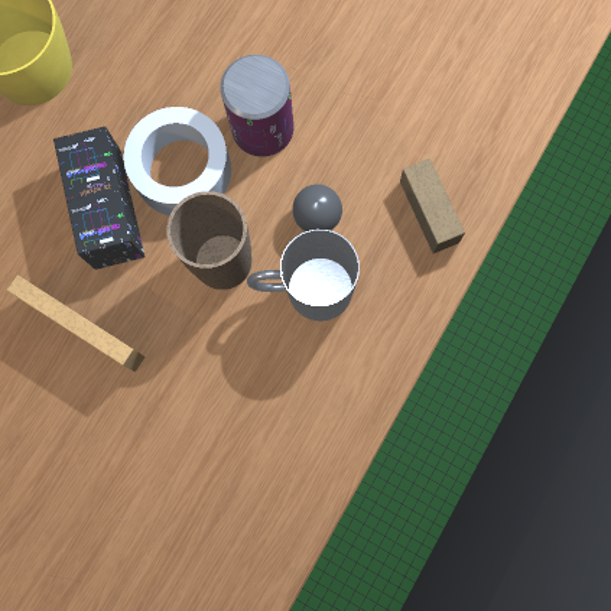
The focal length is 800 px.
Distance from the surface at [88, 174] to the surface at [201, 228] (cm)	13.4
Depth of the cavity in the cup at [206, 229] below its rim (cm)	12.1
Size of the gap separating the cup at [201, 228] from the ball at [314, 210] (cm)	5.7
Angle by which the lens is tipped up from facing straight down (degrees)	12
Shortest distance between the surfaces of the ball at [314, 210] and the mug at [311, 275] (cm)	2.0
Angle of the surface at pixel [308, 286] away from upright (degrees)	90
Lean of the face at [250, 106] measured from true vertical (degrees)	88
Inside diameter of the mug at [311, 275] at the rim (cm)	7.9
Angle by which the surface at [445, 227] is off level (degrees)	0
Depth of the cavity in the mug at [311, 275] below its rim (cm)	9.8
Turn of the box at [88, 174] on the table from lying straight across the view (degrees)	76
